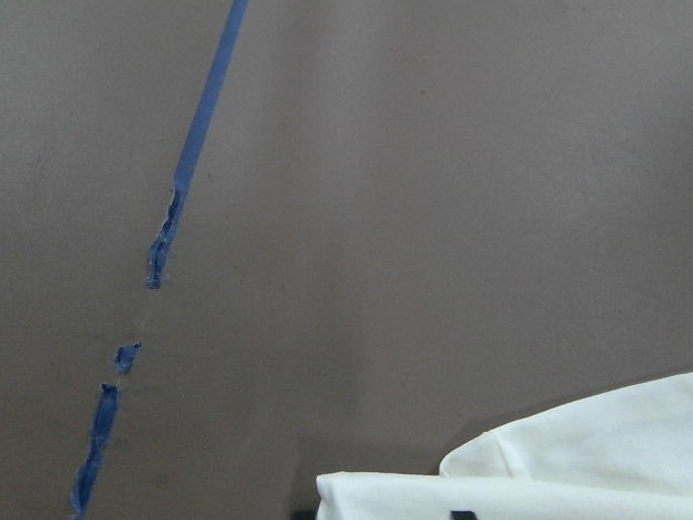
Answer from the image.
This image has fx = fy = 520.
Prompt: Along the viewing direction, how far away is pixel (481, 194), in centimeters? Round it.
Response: 28 cm.

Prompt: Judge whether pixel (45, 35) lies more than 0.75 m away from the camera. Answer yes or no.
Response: No.

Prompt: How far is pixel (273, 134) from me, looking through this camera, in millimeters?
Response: 289 mm.

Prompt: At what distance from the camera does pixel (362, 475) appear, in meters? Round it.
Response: 0.22 m.

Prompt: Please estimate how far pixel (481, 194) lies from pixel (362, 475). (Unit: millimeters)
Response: 153 mm.

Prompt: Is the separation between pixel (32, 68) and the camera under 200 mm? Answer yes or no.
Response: No.

